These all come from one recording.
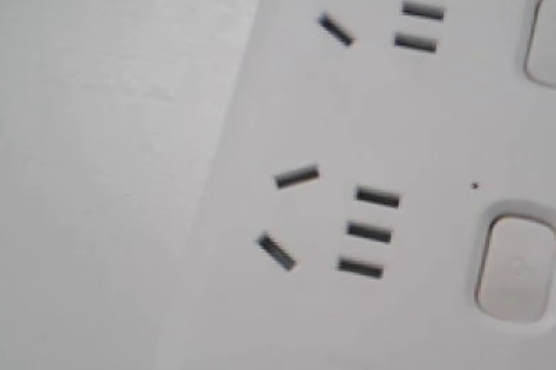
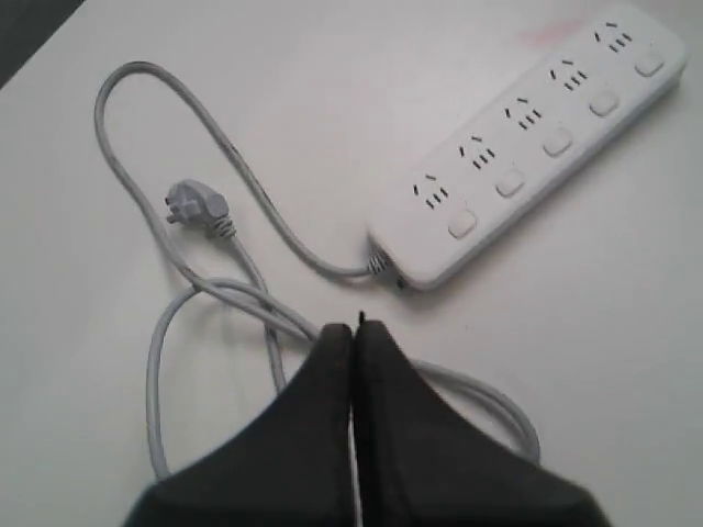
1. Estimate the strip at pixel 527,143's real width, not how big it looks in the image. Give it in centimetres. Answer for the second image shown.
7.4
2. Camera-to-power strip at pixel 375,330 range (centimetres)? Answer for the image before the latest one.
10.8
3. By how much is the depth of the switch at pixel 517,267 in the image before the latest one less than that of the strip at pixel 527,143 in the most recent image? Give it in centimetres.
25.6
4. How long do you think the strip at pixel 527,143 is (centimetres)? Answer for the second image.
24.7
